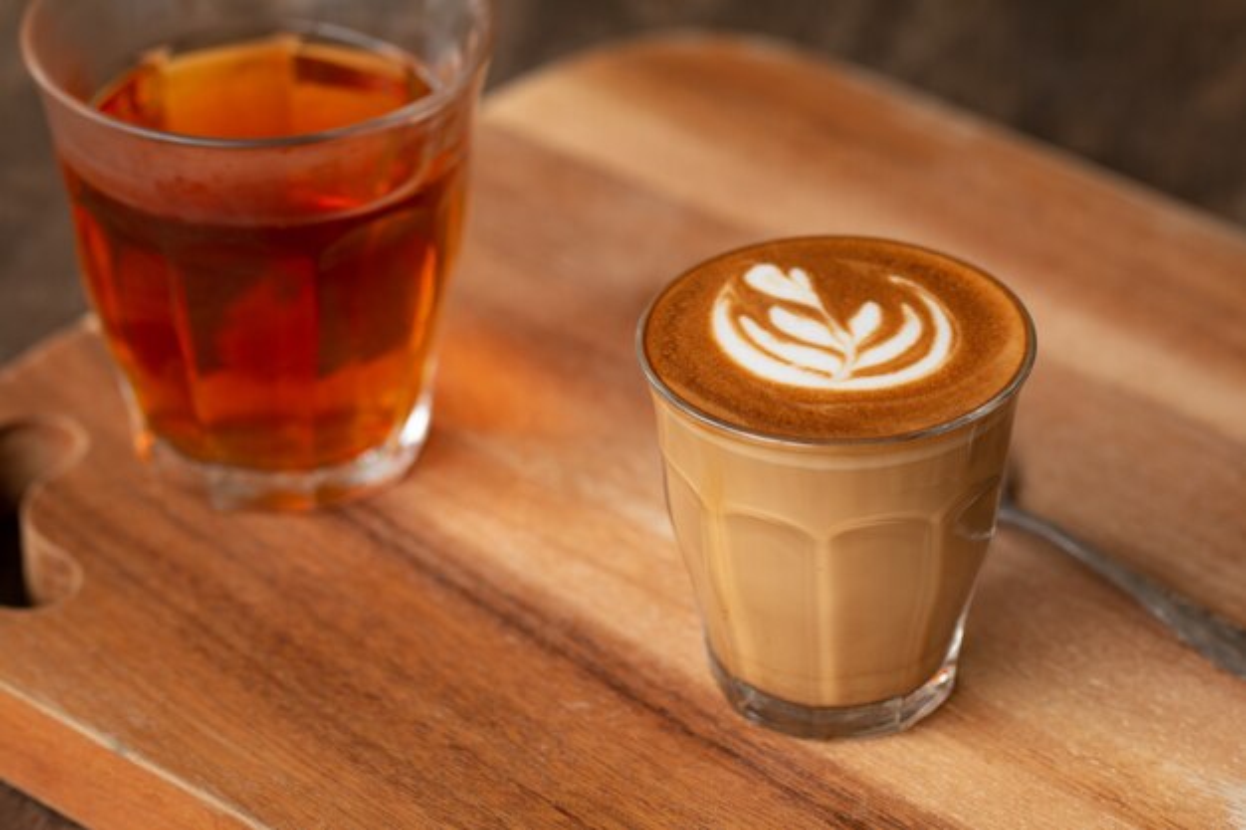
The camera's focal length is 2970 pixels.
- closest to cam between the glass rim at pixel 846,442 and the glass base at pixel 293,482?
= glass rim
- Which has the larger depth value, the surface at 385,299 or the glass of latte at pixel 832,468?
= surface at 385,299
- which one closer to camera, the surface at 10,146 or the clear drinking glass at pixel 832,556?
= clear drinking glass at pixel 832,556
